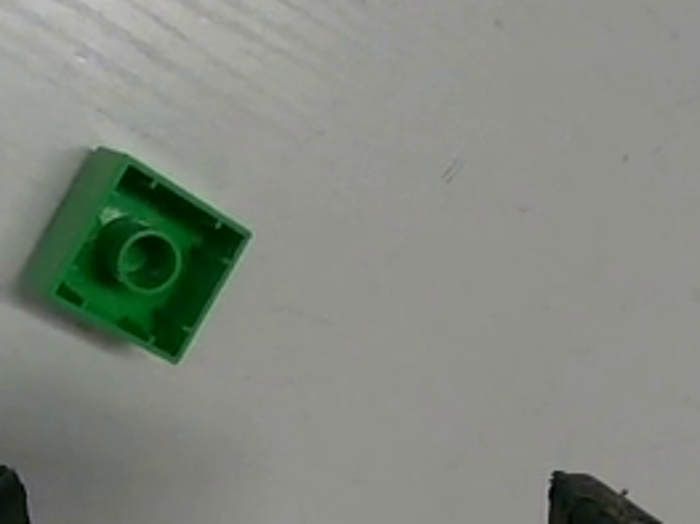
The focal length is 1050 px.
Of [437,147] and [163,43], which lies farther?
[437,147]

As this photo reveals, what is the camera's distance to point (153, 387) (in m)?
0.237

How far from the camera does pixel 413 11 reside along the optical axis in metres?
0.252

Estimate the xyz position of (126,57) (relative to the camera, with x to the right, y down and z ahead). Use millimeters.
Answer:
(-46, -42, 221)

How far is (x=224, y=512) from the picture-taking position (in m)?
0.253

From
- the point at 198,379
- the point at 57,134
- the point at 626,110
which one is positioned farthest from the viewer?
the point at 626,110

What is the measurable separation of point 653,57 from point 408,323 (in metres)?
0.100

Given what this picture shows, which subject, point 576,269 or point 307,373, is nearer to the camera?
point 307,373

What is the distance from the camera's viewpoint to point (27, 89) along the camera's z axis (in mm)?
212

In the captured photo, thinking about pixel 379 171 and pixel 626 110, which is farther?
pixel 626 110

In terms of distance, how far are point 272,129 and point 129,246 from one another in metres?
0.048

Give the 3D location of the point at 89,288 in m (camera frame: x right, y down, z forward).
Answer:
(-0.052, 0.005, 0.208)

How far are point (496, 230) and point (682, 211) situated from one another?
0.221 ft

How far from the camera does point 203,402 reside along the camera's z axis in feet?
0.802

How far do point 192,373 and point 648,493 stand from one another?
164 mm

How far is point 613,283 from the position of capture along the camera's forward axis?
0.302 m

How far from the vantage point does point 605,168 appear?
0.291 m

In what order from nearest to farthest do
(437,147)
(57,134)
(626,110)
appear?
(57,134)
(437,147)
(626,110)

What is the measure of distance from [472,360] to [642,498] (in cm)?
8.9

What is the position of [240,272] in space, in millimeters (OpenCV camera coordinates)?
(-25, 3, 243)

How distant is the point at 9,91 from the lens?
0.210m

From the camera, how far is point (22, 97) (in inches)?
8.33

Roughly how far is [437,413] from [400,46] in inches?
3.77
